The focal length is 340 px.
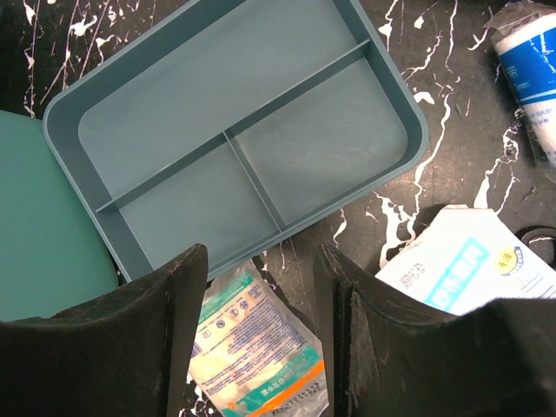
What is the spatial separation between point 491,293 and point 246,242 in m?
0.16

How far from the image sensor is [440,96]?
0.22m

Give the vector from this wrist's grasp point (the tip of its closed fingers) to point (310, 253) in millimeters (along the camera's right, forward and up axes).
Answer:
(30, 90, -12)

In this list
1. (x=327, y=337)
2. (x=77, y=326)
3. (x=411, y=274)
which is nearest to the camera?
(x=77, y=326)

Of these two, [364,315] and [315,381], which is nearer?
[364,315]

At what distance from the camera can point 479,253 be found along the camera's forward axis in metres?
0.20

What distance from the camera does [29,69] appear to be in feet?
0.83

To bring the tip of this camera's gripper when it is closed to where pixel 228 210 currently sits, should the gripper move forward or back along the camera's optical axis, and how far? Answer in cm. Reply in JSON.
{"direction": "forward", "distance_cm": 9.3}

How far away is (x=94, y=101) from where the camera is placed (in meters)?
0.24

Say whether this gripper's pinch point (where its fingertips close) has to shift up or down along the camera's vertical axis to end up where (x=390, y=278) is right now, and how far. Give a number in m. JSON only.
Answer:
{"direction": "down", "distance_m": 0.026}

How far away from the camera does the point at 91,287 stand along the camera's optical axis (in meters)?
0.21

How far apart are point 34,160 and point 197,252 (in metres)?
0.14

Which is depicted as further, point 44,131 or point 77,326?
point 44,131

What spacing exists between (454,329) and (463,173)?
0.21 meters

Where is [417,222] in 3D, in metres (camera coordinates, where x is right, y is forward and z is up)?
(0.093, 0.229, -0.007)

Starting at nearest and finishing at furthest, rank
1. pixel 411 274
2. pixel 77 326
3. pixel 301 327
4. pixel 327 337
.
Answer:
pixel 77 326, pixel 327 337, pixel 411 274, pixel 301 327

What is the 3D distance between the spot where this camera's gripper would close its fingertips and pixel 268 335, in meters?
0.10

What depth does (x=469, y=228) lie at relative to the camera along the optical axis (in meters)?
0.20

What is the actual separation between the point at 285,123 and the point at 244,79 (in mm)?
41

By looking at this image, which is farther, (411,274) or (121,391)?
(411,274)

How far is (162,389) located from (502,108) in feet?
0.80

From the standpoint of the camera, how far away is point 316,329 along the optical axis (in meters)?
0.24

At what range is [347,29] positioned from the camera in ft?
0.72

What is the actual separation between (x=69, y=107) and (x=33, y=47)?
0.07 m

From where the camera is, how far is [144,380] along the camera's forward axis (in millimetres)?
77

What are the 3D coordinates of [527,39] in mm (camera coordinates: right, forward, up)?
(136, 185, 94)

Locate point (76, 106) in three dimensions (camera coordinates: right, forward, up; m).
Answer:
(-0.142, 0.237, 0.074)
